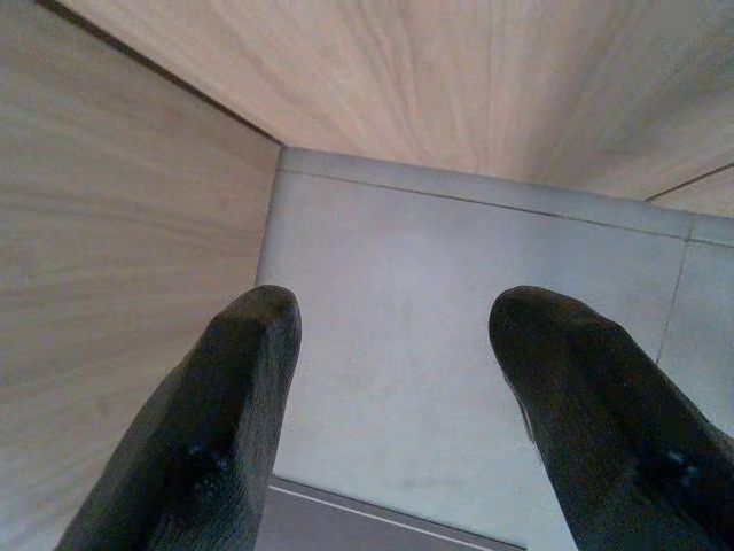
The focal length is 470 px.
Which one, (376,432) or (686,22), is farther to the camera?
(376,432)

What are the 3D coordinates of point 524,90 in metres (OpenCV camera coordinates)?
(0.105, -0.124, 0.306)

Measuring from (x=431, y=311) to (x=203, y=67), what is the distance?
0.45m

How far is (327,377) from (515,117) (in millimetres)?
498

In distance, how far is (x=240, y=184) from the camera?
60.7cm

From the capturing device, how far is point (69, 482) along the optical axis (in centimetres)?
43.6

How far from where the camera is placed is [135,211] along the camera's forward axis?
43.9 cm

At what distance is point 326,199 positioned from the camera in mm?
719

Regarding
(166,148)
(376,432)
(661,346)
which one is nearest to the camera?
(166,148)

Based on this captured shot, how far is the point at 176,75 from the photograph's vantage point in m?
0.42

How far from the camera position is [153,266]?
0.48 metres

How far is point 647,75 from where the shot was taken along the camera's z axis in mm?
248

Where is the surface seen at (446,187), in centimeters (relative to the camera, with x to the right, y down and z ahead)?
(11.5, -12.8, 67.2)

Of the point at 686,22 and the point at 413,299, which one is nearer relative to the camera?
the point at 686,22

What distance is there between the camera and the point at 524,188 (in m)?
0.64

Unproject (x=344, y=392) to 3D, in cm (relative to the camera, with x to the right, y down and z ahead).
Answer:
(-3.7, 18.3, 72.7)

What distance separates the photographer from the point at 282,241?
2.422 ft

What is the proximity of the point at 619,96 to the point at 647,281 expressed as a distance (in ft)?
1.38

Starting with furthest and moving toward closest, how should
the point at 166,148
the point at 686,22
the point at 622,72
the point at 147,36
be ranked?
the point at 166,148, the point at 147,36, the point at 622,72, the point at 686,22

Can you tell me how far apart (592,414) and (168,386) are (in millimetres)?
60

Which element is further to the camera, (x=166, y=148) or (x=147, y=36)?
(x=166, y=148)

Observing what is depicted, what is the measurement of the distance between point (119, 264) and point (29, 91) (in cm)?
16.6

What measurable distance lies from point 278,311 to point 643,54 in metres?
0.24
